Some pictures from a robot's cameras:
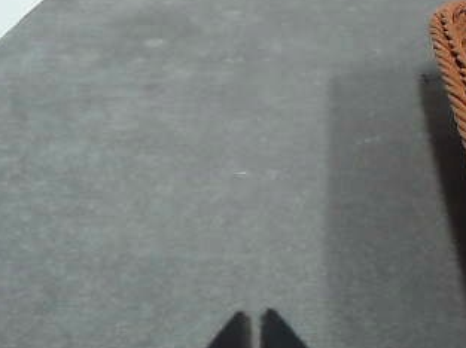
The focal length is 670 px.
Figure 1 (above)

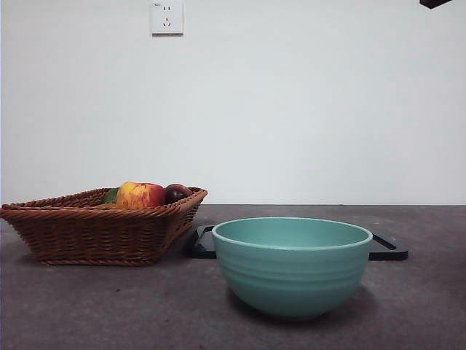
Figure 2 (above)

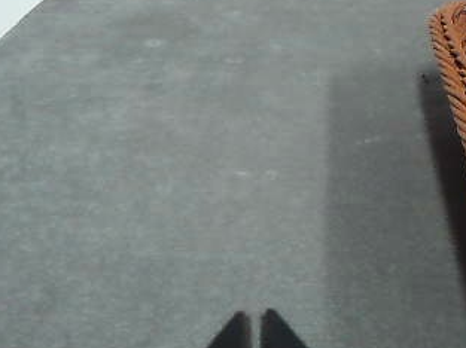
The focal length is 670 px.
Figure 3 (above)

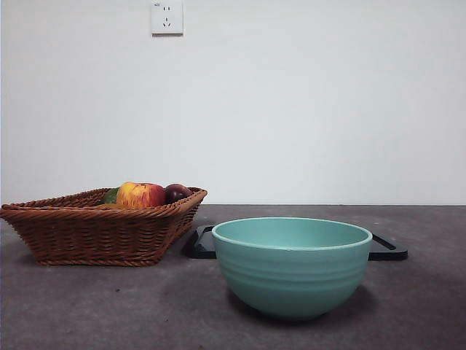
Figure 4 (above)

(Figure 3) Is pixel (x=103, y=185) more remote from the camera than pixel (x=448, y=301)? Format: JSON {"answer": true}
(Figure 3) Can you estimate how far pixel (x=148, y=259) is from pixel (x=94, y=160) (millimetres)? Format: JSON {"answer_mm": 101}
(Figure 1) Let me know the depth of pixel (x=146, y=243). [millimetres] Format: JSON {"answer_mm": 330}
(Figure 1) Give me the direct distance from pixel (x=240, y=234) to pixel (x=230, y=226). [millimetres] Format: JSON {"answer_mm": 8}
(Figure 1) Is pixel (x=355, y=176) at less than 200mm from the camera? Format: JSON {"answer": false}
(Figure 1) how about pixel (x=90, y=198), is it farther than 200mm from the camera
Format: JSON {"answer": true}
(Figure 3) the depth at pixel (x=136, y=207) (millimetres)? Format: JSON {"answer_mm": 355}
